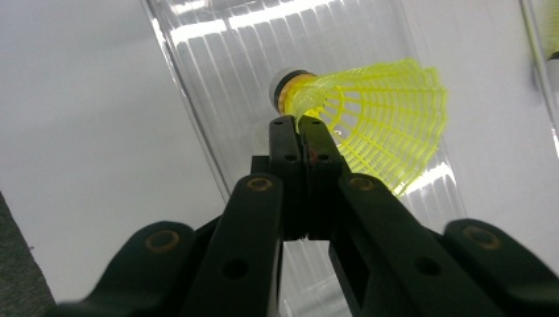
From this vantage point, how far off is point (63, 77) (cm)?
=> 16 cm
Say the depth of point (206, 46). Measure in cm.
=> 17 cm
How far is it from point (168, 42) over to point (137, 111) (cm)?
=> 4 cm
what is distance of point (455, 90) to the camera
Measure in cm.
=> 21 cm
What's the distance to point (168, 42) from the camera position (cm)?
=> 17 cm
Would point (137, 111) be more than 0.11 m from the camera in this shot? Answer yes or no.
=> yes
